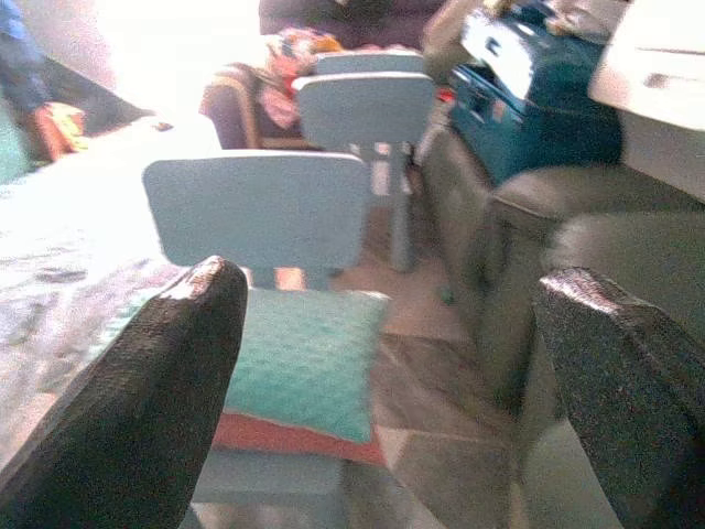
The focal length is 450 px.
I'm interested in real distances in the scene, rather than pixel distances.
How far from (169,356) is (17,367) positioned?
1.480m

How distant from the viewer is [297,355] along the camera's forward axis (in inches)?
23.34

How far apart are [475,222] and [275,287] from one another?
0.449 metres

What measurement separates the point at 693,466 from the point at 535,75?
35.21 inches

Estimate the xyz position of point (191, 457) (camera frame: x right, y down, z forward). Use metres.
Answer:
(-0.027, 0.035, 0.074)

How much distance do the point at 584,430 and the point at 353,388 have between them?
1.700ft

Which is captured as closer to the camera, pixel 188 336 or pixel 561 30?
pixel 188 336

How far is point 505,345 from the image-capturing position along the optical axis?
888 millimetres

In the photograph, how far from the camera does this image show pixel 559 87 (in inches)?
32.19

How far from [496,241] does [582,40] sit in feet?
1.466

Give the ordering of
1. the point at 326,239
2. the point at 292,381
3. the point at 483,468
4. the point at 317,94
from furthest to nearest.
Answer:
the point at 317,94
the point at 483,468
the point at 326,239
the point at 292,381

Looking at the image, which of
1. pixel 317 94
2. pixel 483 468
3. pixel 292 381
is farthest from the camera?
pixel 317 94

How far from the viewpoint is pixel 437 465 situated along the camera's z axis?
3.075 feet

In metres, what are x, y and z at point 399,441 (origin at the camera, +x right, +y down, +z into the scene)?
(0.107, 0.425, 0.989)

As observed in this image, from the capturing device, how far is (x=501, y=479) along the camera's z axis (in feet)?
2.975

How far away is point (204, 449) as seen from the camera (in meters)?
0.081

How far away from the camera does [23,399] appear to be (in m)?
1.116

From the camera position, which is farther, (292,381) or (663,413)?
(292,381)

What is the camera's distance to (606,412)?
0.248 feet

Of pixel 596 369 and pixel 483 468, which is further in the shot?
pixel 483 468

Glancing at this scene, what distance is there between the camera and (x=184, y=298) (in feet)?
0.245

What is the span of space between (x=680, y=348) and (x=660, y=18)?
807 millimetres

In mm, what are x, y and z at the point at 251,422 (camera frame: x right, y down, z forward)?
(-135, 231, 598)
